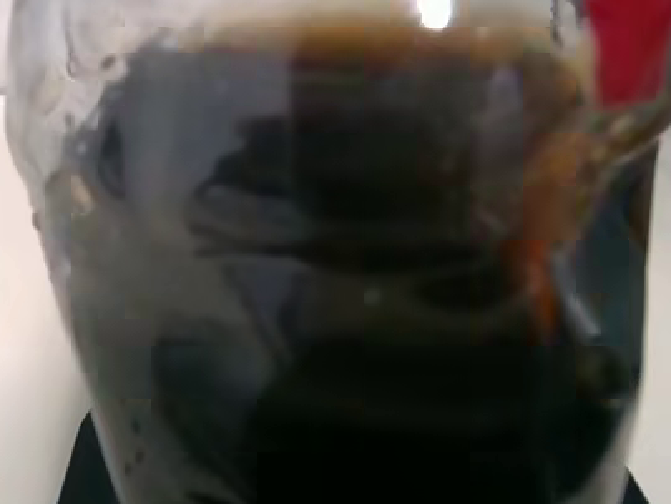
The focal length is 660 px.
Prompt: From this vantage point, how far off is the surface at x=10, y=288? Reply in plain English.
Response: 6.6 in or so.

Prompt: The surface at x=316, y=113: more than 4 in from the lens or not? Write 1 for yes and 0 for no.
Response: 1

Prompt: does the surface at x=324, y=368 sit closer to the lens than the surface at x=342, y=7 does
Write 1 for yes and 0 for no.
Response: 1

